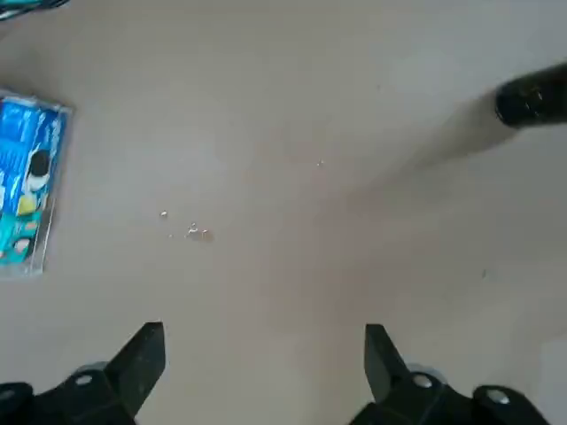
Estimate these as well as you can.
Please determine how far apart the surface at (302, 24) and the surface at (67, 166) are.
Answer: About 48 centimetres.
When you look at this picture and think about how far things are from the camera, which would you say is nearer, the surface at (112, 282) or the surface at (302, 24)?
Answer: The surface at (302, 24).
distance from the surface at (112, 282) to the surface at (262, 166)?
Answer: About 36 centimetres.
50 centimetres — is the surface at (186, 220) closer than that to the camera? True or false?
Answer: False.
